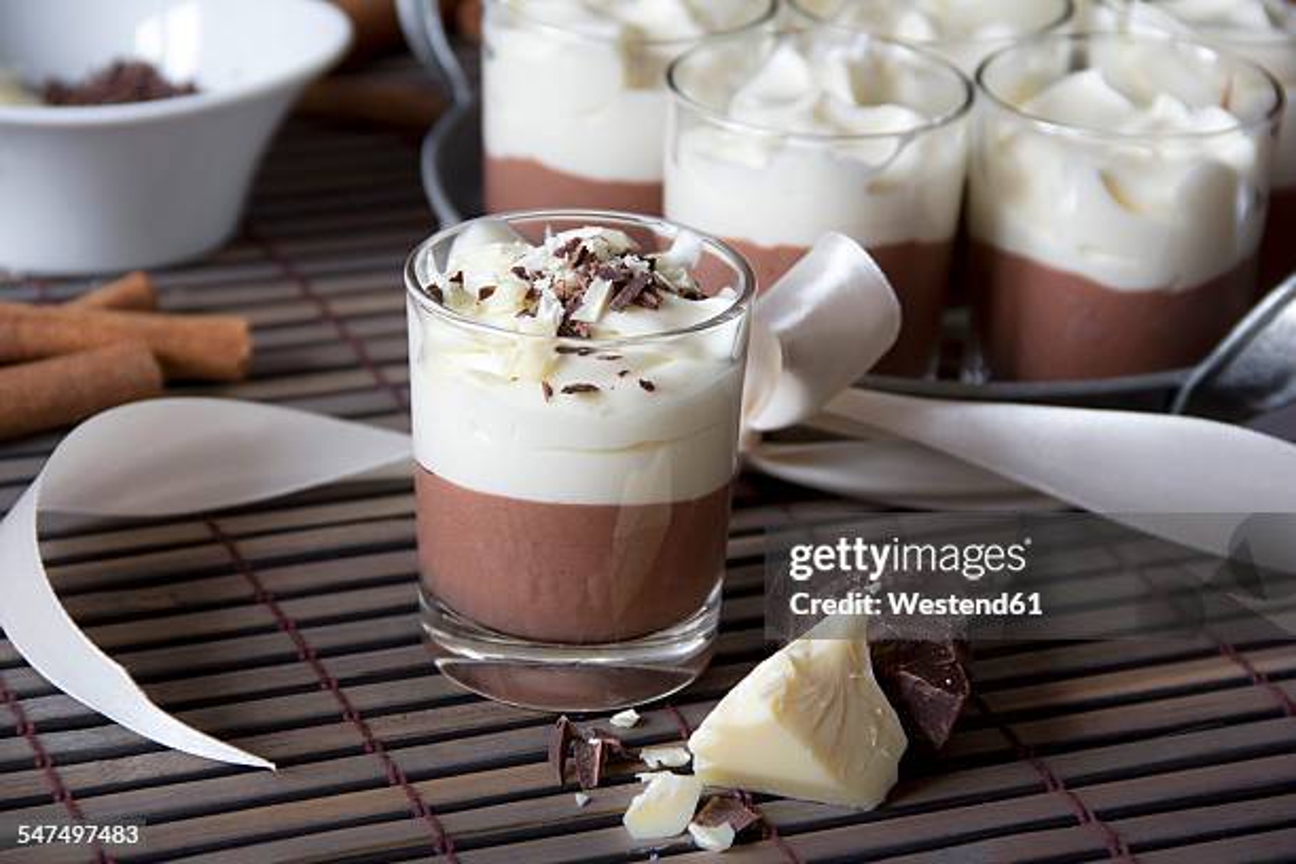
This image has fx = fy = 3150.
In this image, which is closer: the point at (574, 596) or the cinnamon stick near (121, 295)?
It's the point at (574, 596).
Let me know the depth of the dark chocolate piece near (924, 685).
That's 567 mm.
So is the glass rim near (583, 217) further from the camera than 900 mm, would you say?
no
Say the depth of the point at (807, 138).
Its depth is about 645 mm.
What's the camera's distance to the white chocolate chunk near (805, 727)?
Its depth is about 552 mm.
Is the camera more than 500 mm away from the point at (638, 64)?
yes
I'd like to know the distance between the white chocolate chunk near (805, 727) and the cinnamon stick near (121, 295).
The distance is about 235 mm.
